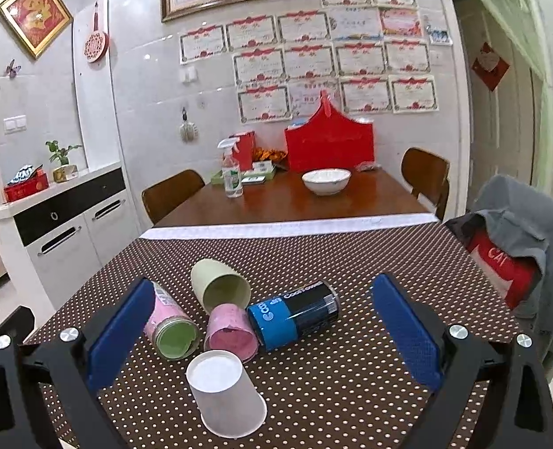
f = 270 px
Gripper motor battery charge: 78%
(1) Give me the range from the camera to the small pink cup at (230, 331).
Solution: 12.3 in
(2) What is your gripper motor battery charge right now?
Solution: My gripper motor battery charge is 78%.
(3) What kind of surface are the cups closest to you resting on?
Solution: A dark polka-dot tablecloth
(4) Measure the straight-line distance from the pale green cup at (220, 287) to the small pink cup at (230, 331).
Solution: 4.1 in
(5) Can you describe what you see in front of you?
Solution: Several cups and drink containers are grouped on a dotted cloth between two gripper fingers, with a wooden table, chairs and a wall of certificates behind them.
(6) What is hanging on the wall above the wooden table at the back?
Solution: Rows of paper certificates
